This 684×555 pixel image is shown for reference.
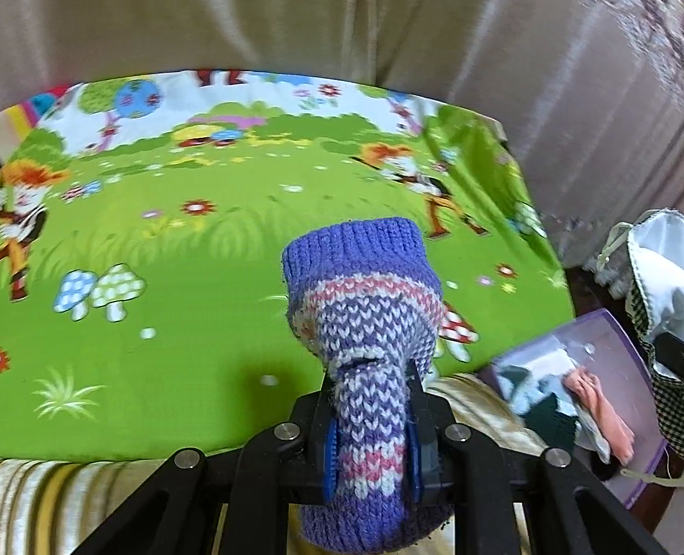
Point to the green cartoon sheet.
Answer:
[159, 252]

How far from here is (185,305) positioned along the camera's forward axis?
273 mm

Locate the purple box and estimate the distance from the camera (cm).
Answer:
(612,339), 39.5 cm

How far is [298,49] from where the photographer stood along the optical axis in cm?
54.1

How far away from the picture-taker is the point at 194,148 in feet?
1.47

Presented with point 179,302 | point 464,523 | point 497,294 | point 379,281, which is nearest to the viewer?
point 464,523

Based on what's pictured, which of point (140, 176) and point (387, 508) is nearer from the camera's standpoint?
point (387, 508)

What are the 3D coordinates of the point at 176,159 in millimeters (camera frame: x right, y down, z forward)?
(-242, -169, 419)

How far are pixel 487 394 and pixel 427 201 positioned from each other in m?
0.31

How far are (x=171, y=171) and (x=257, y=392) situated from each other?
327 millimetres

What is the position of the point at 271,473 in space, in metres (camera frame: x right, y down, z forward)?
(-0.017, 0.043, 0.064)

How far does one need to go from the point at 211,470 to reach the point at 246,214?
0.33 m

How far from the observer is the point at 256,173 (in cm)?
43.0

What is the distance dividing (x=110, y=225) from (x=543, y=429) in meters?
0.55

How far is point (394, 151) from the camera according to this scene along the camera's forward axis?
0.57 m

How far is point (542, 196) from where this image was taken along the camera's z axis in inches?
34.05

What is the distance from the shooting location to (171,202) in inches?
14.01

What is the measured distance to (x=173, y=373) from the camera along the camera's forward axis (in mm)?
231

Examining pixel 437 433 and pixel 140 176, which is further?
pixel 140 176
